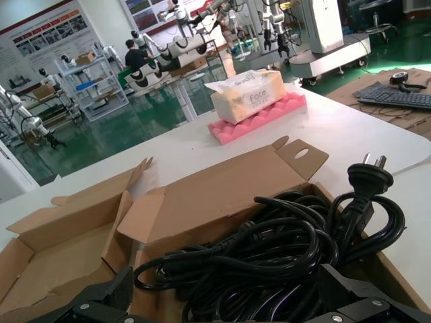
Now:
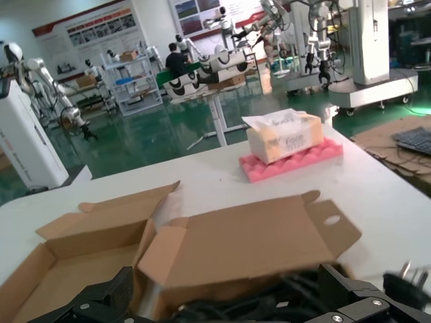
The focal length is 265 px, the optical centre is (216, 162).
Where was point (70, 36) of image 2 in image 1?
[17, 46]
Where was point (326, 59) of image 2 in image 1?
[282, 32]
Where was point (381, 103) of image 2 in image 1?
[340, 69]
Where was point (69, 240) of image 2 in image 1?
[45, 229]
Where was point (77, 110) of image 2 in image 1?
[38, 119]
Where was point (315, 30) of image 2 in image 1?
[268, 5]
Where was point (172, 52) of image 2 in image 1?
[129, 49]
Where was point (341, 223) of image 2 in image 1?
[309, 152]
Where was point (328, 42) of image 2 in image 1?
[282, 15]
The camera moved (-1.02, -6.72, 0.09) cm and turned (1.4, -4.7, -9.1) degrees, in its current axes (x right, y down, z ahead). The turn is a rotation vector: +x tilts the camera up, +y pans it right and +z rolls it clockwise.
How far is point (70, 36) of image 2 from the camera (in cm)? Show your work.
In image 1: (17, 46)
Lens distortion: small
Corrected for the turn = (17, 46) rotated by (-1.4, 4.7, 9.1) degrees = (70, 33)
Parallax in y = 33 − 36 = -3 px, too small to triangulate
Depth ≈ 553.4 cm
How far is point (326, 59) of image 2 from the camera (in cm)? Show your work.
In image 1: (282, 32)
Lens distortion: small
Corrected for the turn = (282, 32) rotated by (-1.4, 4.7, 9.1) degrees = (324, 50)
Parallax in y = 50 − 59 = -9 px, too small to triangulate
Depth ≈ 204.1 cm
